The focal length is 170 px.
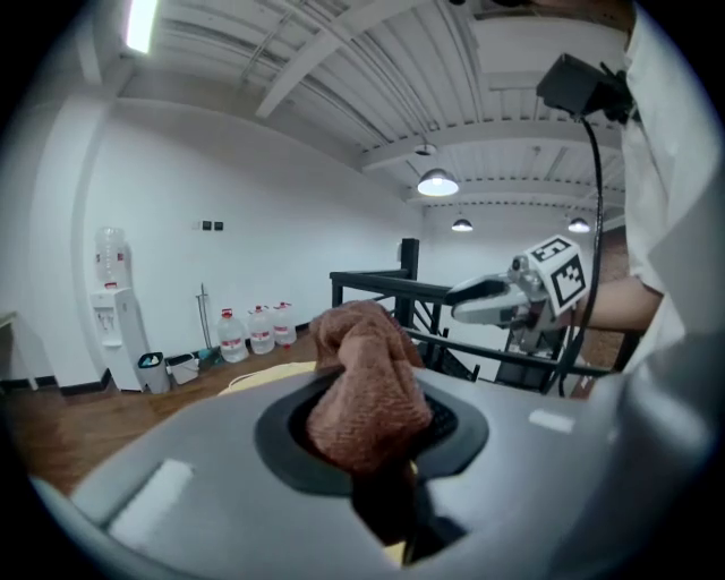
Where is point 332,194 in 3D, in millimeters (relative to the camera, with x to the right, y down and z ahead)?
(-446, -1286, 2242)

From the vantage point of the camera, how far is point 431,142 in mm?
1747

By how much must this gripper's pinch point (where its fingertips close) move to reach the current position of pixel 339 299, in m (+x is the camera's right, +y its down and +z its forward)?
(-0.148, 0.030, 0.850)

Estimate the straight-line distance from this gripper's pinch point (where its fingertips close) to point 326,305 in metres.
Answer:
2.428

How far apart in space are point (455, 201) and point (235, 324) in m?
5.429

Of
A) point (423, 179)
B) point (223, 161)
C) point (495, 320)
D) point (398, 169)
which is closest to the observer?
point (495, 320)

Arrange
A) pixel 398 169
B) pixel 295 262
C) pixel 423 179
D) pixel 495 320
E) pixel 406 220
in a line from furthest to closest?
pixel 406 220 → pixel 398 169 → pixel 295 262 → pixel 423 179 → pixel 495 320

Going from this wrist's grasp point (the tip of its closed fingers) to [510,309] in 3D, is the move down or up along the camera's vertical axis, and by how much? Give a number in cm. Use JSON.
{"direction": "up", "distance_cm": 2.3}

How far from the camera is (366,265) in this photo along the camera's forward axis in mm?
3069

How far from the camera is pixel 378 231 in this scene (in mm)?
3236

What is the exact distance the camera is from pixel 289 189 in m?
1.743

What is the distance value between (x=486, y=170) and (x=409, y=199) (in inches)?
72.61

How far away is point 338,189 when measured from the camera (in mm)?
2299

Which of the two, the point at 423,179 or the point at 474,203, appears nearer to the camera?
the point at 423,179

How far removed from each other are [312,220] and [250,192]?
31.91 inches

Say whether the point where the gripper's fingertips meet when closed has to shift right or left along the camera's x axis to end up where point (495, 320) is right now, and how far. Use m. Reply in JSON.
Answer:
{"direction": "right", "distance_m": 0.154}

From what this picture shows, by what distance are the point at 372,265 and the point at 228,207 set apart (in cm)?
242.0

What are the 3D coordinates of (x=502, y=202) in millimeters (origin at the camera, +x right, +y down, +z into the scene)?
(3859, -2310, 3735)

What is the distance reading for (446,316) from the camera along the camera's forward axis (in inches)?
163.96

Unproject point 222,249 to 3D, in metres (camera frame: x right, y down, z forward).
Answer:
(-1.326, -0.329, 1.324)

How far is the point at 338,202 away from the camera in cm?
234.8

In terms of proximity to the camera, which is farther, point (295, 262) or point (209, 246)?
point (295, 262)

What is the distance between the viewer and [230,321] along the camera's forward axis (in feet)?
4.445

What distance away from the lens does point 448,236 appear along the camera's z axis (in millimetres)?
4672

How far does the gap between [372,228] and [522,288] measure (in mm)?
3057

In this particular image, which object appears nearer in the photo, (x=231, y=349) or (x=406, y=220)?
(x=231, y=349)

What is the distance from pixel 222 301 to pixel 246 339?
0.482 meters
